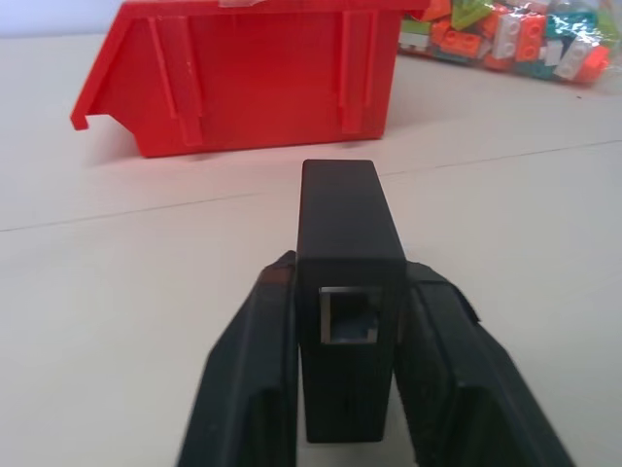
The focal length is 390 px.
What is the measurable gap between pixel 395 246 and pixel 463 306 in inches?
0.64

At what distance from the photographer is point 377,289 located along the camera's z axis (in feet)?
0.237

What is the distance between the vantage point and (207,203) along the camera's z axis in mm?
198

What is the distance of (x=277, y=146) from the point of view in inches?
9.25

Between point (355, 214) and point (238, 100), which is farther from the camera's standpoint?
point (238, 100)

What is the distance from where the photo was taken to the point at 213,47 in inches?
7.44

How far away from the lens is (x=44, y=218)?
7.44 inches

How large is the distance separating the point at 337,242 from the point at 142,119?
0.176 meters

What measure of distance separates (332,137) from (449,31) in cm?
18.9

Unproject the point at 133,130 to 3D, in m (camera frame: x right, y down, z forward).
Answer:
(-0.098, -0.057, 0.210)

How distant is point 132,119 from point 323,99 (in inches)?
4.11

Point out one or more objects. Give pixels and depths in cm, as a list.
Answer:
- black box (348, 283): 7.2 cm

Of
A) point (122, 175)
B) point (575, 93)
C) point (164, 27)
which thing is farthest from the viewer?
point (575, 93)

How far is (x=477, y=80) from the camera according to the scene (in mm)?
336

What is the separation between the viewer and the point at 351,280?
0.071m

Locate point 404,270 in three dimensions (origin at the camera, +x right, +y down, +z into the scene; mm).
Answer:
(17, 7, 71)

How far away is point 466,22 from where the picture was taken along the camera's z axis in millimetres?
326

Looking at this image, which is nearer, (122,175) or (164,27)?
(164,27)
